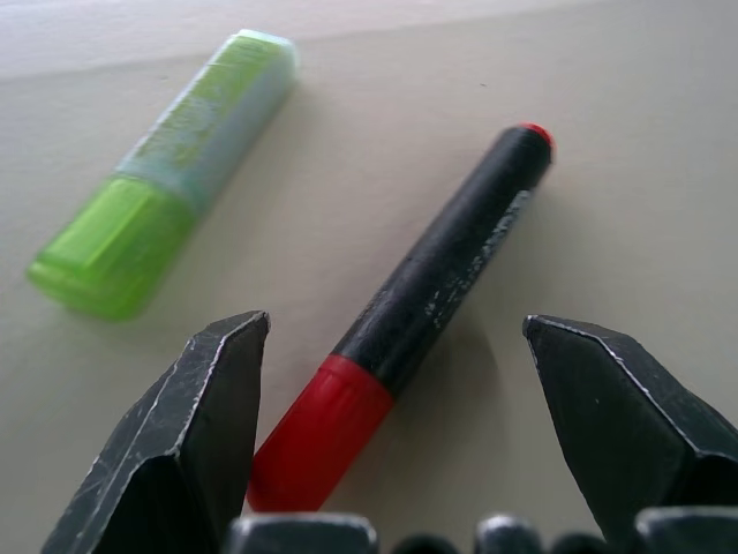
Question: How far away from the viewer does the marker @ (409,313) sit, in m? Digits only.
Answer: 0.106

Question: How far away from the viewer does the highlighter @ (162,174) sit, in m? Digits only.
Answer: 0.121

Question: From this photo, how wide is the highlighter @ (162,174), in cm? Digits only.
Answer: 2.6

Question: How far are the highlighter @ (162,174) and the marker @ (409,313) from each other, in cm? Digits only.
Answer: 7.5

